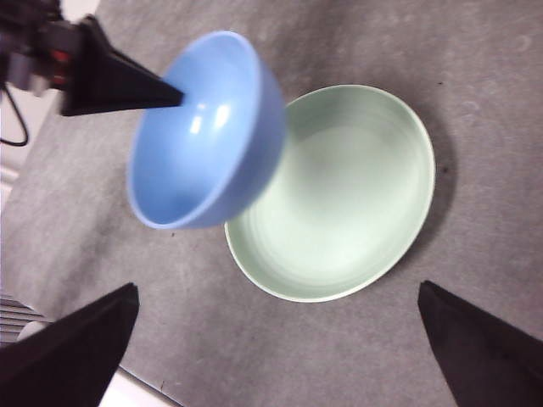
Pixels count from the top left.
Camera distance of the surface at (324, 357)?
Its depth is about 11.9 inches.
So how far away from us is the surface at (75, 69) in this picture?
Roughly 10.8 inches from the viewpoint.
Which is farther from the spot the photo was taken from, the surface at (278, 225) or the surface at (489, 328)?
That's the surface at (278, 225).
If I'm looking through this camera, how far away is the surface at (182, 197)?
12.4 inches or so.
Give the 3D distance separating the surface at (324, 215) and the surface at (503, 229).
That's roughly 5.4 inches.
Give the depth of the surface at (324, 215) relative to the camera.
It's roughly 13.4 inches from the lens.
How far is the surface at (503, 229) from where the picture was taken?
Approximately 10.4 inches.
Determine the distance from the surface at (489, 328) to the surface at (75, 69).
It comes to 11.7 inches.
